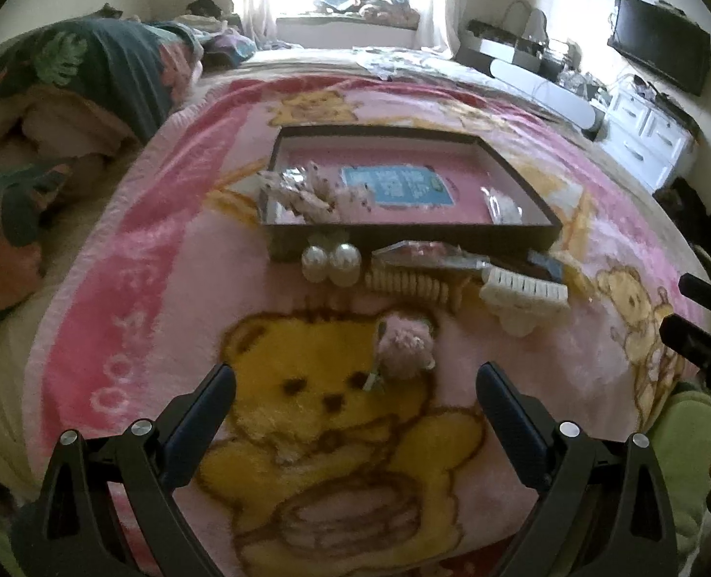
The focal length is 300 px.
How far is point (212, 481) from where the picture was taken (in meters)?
0.135

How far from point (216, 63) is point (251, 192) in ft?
3.502

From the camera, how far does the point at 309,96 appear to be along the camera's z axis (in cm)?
55.5

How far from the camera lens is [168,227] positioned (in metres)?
0.272

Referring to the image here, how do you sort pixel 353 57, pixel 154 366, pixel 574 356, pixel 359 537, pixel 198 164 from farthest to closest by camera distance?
pixel 353 57
pixel 198 164
pixel 574 356
pixel 154 366
pixel 359 537

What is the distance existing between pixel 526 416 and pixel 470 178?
36.1 centimetres

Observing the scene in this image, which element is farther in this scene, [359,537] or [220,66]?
[220,66]

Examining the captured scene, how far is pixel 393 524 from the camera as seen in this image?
0.454 ft

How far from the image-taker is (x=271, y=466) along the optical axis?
0.145 metres

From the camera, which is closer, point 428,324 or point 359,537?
point 359,537

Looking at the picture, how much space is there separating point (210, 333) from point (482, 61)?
9.405ft

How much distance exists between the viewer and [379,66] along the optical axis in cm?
86.7

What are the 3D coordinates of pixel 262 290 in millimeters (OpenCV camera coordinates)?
(-72, 2, 223)

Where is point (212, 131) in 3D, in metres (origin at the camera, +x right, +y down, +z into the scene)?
(-0.248, -0.272, 0.424)

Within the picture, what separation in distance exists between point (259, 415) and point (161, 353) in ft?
0.300

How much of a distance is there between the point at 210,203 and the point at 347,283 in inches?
7.76

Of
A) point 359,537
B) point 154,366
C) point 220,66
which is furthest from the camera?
point 220,66

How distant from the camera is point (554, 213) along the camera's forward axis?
27.2cm

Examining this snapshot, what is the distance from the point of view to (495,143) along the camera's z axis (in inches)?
19.05

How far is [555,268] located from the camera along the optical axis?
23.2cm

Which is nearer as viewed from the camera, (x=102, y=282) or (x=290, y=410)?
(x=290, y=410)

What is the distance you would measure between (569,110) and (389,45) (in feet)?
5.867

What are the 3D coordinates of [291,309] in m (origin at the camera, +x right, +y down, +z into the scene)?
(-0.046, 0.015, 0.213)
